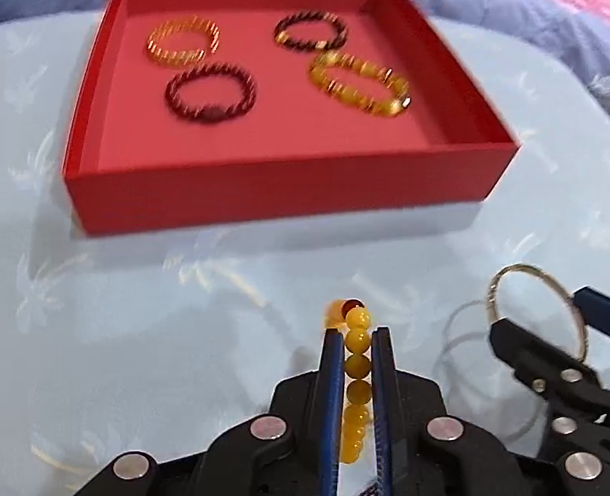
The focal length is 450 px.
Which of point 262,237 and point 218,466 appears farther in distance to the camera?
point 262,237

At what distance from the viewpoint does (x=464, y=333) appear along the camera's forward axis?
0.711ft

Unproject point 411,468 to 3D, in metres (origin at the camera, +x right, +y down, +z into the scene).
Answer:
(0.018, 0.039, 0.070)

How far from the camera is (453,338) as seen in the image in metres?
0.215

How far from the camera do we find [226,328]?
0.666ft

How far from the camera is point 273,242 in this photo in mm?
231

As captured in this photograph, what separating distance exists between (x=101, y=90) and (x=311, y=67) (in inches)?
6.10

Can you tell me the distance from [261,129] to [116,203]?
114 millimetres

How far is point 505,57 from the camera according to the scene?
1.284 feet

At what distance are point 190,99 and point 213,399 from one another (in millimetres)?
195

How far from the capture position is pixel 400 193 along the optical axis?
0.241 metres

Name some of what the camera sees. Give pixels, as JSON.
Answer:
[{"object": "yellow bead bracelet", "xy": [354, 384]}]

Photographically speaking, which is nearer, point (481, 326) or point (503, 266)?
point (481, 326)

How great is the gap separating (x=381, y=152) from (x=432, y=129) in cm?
11.4

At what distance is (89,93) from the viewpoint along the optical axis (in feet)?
0.725

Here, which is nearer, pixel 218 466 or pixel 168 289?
pixel 218 466

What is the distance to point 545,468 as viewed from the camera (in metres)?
0.065

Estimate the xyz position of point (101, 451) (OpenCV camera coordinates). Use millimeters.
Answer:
(-88, 86, 163)
